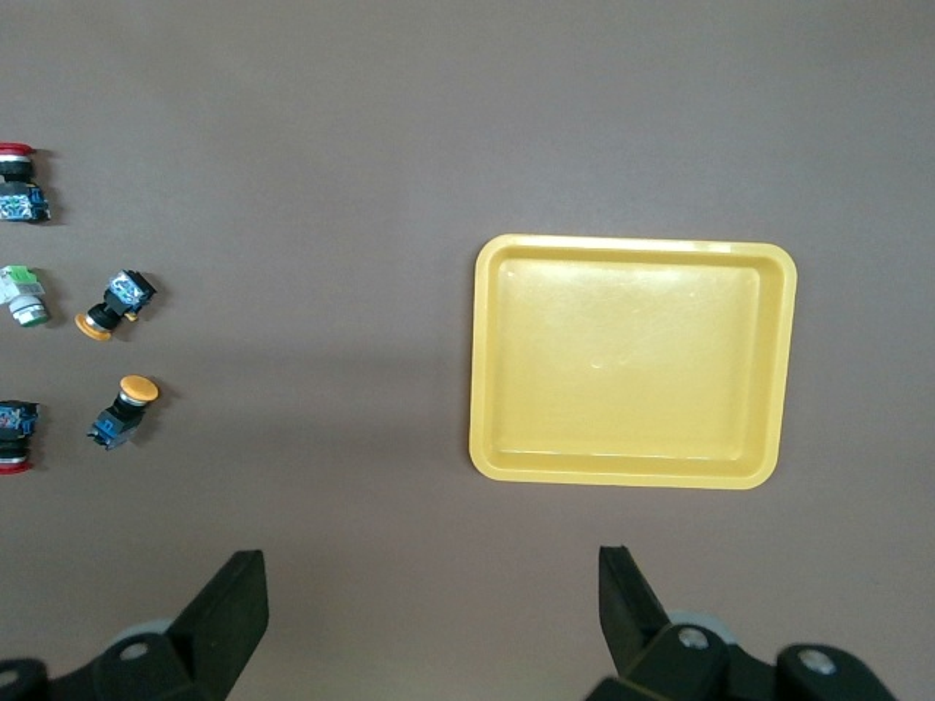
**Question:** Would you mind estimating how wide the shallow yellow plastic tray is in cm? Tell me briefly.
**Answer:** 33.3 cm or so.

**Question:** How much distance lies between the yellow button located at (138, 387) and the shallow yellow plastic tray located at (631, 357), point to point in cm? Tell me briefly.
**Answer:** ~53.9 cm

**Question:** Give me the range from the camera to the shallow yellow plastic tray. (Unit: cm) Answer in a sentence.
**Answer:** The depth is 62.4 cm.

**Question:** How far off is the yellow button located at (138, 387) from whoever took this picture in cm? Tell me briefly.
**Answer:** About 60.7 cm.

